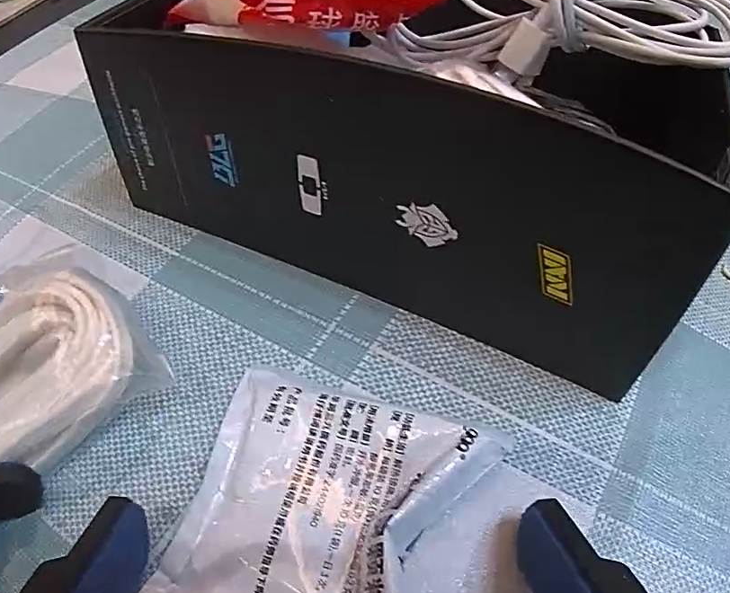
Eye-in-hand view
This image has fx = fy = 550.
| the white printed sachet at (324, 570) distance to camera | 10 centimetres |
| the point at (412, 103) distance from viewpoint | 11 centimetres |
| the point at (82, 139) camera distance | 23 centimetres |
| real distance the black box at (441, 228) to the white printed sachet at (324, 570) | 8 centimetres |
